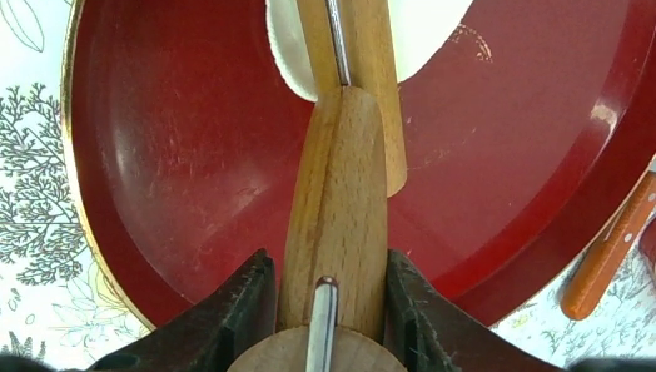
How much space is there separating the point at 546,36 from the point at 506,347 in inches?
8.33

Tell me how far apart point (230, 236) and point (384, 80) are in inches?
3.92

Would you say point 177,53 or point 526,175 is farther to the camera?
point 526,175

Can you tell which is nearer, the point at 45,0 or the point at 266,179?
the point at 45,0

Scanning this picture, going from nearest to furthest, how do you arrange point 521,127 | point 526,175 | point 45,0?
point 45,0, point 521,127, point 526,175

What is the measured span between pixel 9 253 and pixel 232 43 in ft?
0.371

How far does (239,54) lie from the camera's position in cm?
19.6

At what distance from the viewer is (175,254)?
0.742ft

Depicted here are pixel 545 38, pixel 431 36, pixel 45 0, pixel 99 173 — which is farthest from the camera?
pixel 545 38

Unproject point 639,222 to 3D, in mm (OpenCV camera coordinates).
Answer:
(207, 24, 359)

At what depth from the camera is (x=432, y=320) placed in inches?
3.65

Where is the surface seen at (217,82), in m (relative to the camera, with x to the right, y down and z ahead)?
(-0.040, -0.038, 0.197)

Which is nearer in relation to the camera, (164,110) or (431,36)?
(164,110)

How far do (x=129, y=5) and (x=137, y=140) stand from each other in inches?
1.87

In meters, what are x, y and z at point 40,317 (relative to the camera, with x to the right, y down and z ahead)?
(-0.117, 0.053, 0.218)

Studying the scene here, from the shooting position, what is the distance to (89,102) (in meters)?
0.171

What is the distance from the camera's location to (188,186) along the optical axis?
213 millimetres

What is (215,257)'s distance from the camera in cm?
23.7

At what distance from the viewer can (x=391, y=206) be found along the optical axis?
267 mm

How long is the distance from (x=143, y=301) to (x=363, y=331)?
0.122 metres

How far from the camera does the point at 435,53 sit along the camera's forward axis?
0.754ft

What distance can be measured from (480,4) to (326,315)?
0.588 feet

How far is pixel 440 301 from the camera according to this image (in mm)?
103
